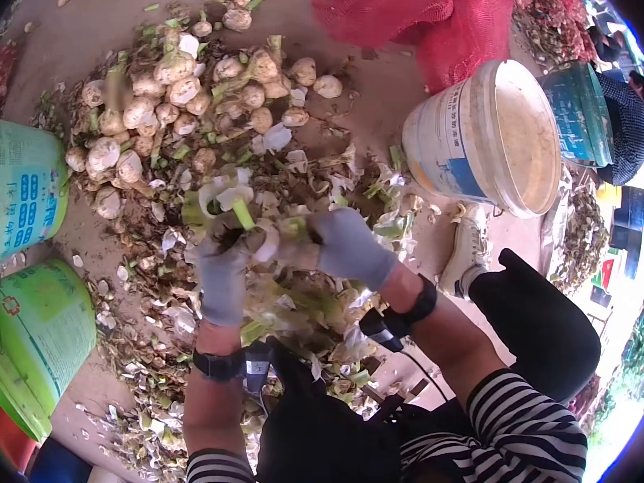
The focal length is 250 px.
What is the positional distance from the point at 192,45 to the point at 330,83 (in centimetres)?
24.6

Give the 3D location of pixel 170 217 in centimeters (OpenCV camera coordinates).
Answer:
(-27.8, -4.2, 39.3)

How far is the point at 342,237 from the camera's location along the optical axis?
266 mm

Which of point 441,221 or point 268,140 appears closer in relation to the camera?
point 268,140

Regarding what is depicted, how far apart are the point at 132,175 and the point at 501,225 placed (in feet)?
2.970

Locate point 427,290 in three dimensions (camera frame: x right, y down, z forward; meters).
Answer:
(0.127, 0.059, 0.274)

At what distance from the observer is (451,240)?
0.553 metres

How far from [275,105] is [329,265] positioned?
309 mm

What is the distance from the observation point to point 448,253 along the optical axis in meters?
0.561

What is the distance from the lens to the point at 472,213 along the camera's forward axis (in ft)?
1.672

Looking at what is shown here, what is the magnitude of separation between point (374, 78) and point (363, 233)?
0.378m

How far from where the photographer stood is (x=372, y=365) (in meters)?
0.569

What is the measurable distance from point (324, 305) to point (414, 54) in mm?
567

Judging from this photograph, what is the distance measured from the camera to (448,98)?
1.039 ft

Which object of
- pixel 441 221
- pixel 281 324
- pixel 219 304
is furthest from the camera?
pixel 441 221

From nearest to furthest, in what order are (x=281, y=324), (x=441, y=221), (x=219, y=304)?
(x=219, y=304), (x=281, y=324), (x=441, y=221)

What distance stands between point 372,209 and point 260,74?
1.053 ft

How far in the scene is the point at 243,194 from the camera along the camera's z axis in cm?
28.9

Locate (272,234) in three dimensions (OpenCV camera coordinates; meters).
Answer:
(-0.059, -0.008, 0.288)

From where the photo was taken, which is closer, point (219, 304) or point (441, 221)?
point (219, 304)

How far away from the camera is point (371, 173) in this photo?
462 millimetres

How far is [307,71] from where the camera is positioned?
1.151 feet
